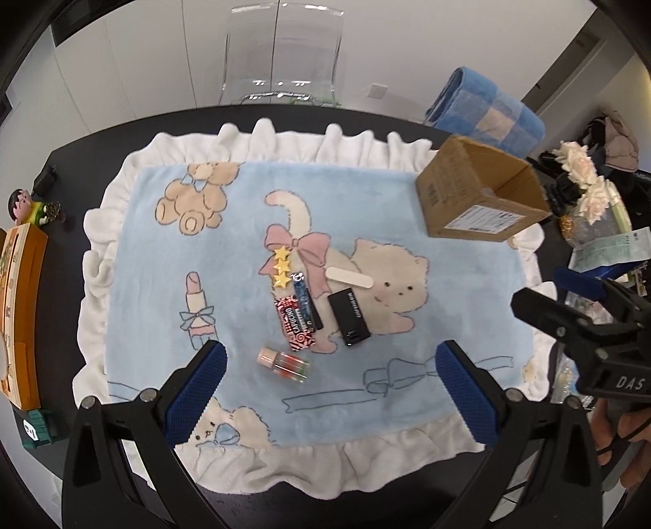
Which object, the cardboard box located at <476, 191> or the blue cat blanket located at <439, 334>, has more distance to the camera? Farther: the blue cat blanket
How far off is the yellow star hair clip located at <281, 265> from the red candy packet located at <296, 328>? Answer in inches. Looks like 2.8 inches.
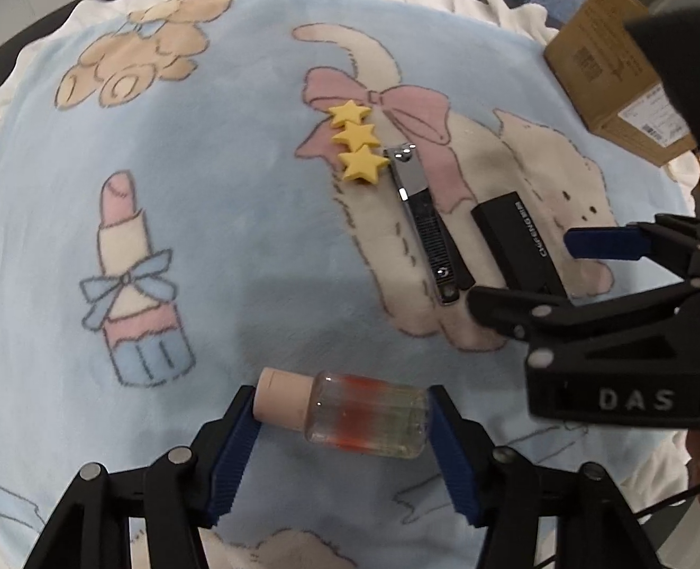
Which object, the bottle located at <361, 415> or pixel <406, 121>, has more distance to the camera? Farther: pixel <406, 121>
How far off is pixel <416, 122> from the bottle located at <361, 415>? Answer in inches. Looks like 5.4 inches.
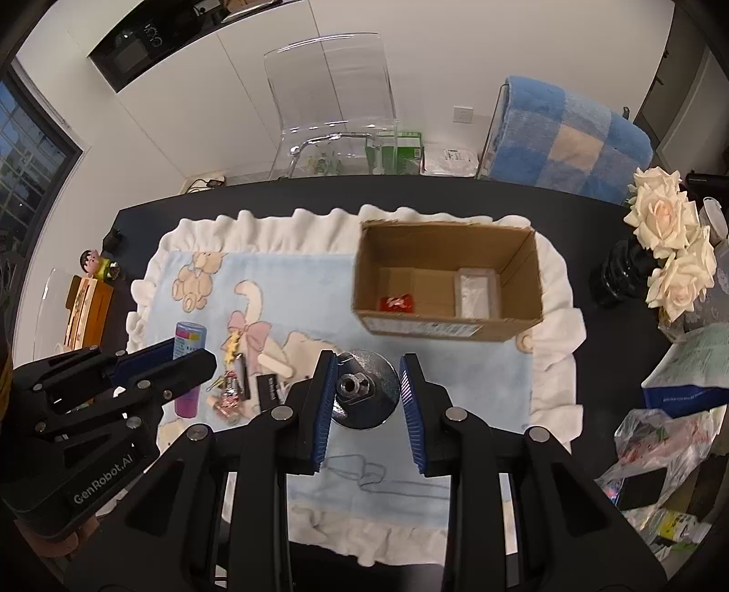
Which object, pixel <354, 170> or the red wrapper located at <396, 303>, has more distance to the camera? Farther: pixel <354, 170>
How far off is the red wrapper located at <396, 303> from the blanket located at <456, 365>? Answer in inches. Looks like 4.3 inches.
